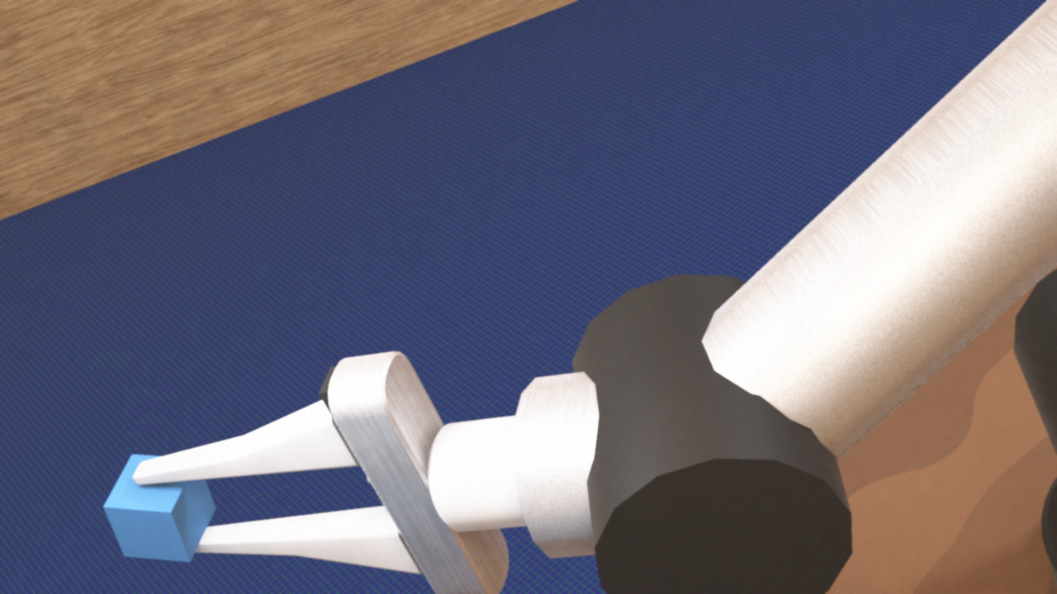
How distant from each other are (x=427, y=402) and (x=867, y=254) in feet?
0.68

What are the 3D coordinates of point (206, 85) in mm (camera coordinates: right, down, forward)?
(-546, -359, 2983)

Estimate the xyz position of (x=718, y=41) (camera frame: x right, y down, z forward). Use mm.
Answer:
(291, -391, 2690)

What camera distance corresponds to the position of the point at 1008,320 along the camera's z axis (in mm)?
1064

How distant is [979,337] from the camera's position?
41.84 inches

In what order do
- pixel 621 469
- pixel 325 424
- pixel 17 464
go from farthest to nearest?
pixel 17 464, pixel 325 424, pixel 621 469

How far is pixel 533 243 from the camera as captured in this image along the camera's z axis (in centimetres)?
249.0

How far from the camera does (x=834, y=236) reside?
686 mm

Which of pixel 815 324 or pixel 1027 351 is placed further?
pixel 1027 351

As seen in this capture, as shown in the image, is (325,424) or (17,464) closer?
(325,424)

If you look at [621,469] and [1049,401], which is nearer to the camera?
[621,469]

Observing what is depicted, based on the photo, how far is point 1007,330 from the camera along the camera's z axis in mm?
1058

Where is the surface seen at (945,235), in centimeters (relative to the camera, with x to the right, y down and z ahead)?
(15.8, -2.3, 66.4)

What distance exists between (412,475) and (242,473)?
8.9 centimetres

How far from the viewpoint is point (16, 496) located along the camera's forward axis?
2.51 m

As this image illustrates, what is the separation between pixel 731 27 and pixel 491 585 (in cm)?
201.0

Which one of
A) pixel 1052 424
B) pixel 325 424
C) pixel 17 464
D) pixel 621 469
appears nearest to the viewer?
pixel 621 469

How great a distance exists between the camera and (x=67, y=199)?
10.129ft

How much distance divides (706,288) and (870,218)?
8.4 cm

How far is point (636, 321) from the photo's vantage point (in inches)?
28.59

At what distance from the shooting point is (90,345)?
272.0cm

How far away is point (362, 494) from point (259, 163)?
0.87 meters

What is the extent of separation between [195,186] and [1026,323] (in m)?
2.26
